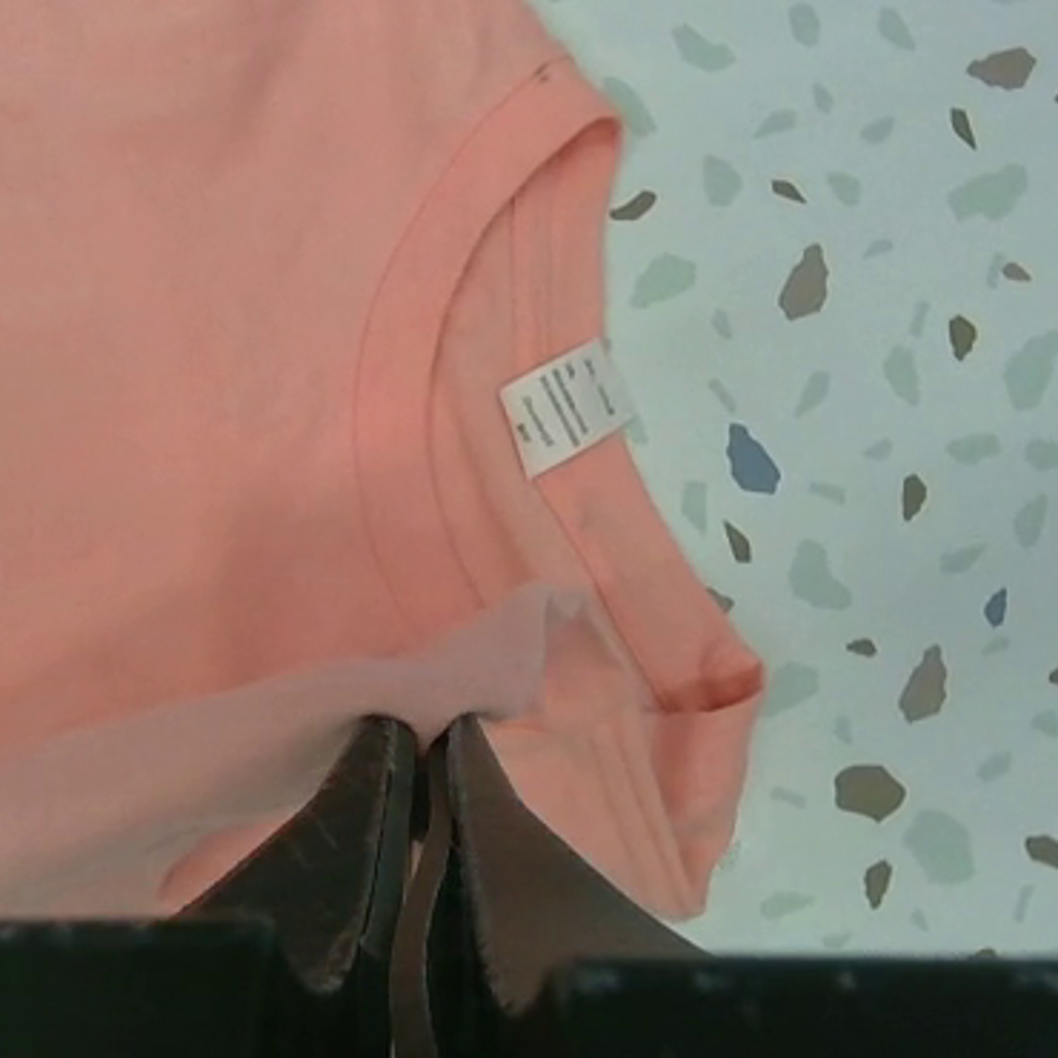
Can you tell how far the cloth is from the camera?
A. 11.6 in B. 6.9 in
=> A
Planning a pinch grasp on the white care label: how wide is it?
A. 0.8 in B. 1.3 in
=> B
